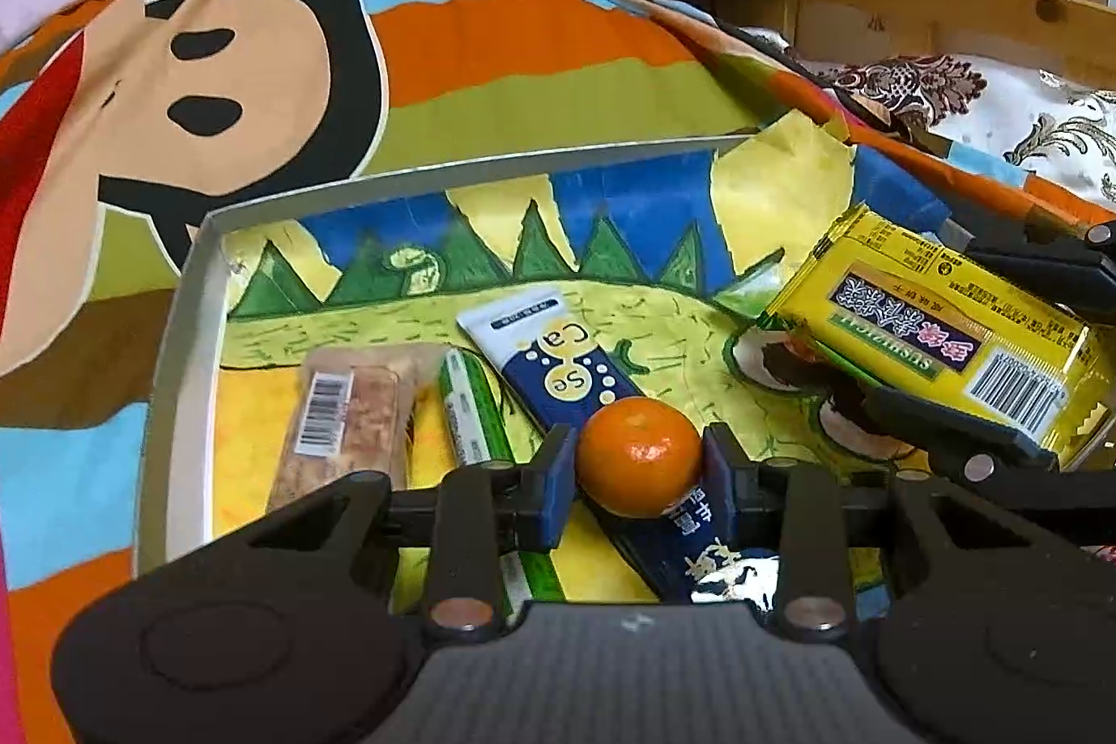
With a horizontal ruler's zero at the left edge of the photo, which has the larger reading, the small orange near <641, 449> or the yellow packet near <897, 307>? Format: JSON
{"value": "the yellow packet"}

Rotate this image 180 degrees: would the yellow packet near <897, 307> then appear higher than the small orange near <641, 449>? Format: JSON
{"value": "no"}

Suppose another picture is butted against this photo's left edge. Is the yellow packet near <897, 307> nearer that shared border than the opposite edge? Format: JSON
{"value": "no"}

